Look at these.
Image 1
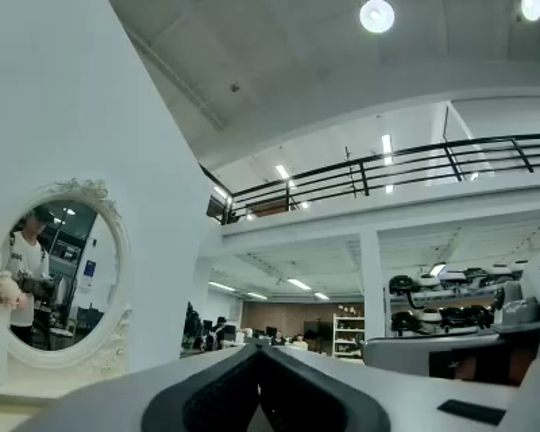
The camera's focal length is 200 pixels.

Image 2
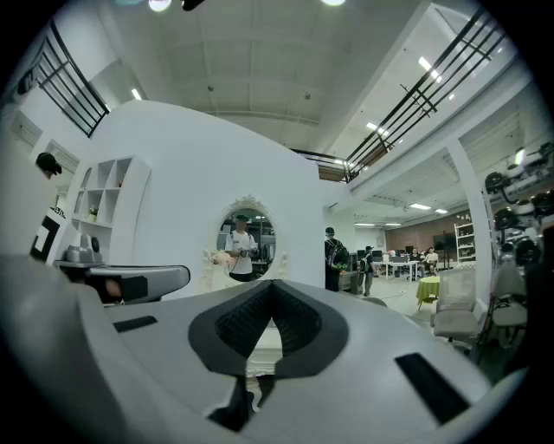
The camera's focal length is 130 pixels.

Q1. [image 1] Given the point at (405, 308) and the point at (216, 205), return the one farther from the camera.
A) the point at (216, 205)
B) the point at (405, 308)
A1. A

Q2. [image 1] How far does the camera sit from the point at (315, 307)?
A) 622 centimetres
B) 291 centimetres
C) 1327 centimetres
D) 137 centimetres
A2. A

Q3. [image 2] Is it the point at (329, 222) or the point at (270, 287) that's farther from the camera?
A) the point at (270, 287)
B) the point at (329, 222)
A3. B

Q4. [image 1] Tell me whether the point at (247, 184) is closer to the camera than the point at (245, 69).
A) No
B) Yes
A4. A

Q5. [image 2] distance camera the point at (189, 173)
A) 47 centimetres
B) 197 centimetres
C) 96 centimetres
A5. C

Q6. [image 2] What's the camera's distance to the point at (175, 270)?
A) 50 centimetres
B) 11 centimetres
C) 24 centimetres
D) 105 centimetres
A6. B

